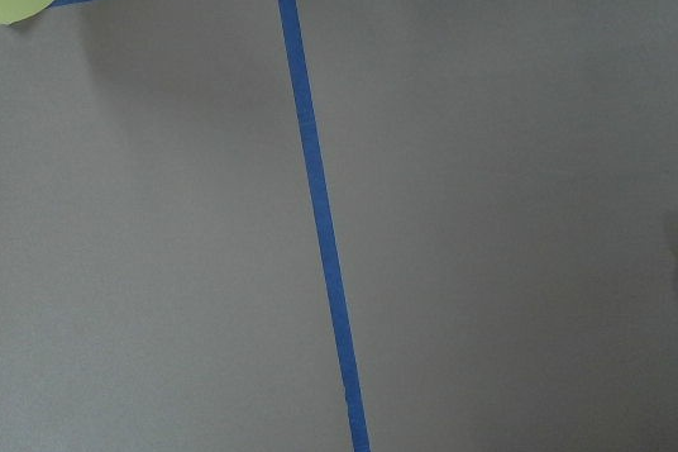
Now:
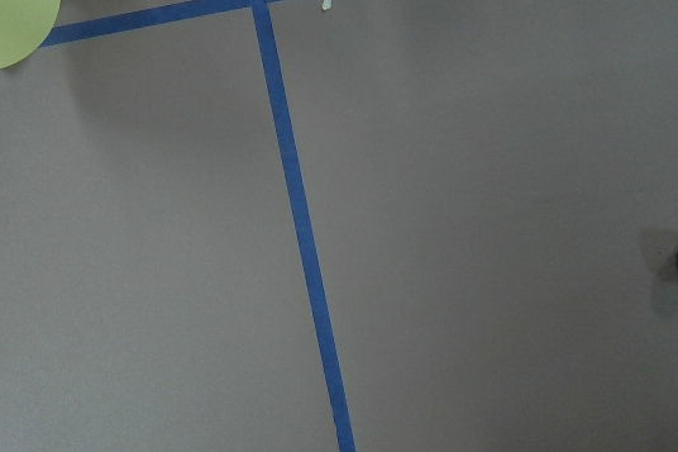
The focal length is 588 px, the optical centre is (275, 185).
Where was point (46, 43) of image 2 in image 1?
[60, 1]
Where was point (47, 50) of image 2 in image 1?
[61, 9]
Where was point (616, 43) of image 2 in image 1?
[648, 19]
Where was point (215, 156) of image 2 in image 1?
[232, 125]
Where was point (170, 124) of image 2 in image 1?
[185, 91]
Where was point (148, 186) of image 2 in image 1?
[162, 154]
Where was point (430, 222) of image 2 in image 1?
[451, 199]
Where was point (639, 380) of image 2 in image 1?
[658, 366]
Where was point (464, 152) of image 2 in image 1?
[488, 128]
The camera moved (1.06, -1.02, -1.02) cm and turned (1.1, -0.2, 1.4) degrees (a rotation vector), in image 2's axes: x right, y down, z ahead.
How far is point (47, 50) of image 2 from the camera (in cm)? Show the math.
Match in image 1: (61, 9)
Lens distortion: small
Without the rotation = (61, 9) rotated by (-1.1, 0.2, -1.4) degrees = (60, 27)
Shift in y = 27 - 50 = -23 px
Pixels from centre = 27 - 185 = -158 px
Depth = (focal length * move down - pixels from centre * move ahead) / shift = (588 * (-1.02) - (-158) * (-1.02)) / (-23) = (-599.76 - 161.16) / (-23) = -760.92 / (-23) = 33.1 cm
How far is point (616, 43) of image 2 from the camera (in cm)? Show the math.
Match in image 1: (648, 19)
Lens distortion: small
Without the rotation = (648, 19) rotated by (-1.1, 0.2, -1.4) degrees = (645, 22)
Shift in x = 645 - 616 = 29 px
Pixels from centre = 645 - 275 = 370 px
Depth = (focal length * move right - pixels from centre * move ahead) / shift = (588 * 1.06 - 370 * (-1.02)) / 29 = (623.28 - (-377.4)) / 29 = 1000.68 / 29 = 34.5 cm
